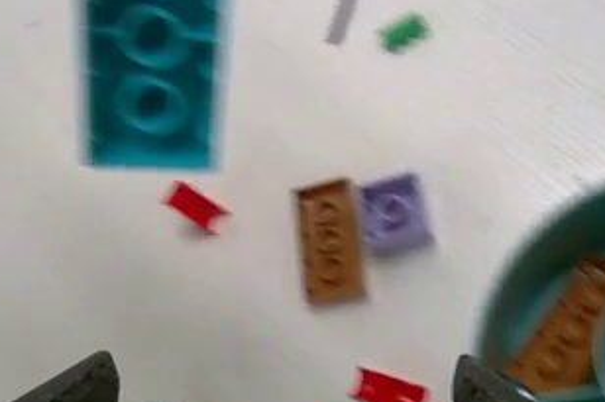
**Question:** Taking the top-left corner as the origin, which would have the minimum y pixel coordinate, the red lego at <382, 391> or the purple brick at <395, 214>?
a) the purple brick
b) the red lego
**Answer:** a

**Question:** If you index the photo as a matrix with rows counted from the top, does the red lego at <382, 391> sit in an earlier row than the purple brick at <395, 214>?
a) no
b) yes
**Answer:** a

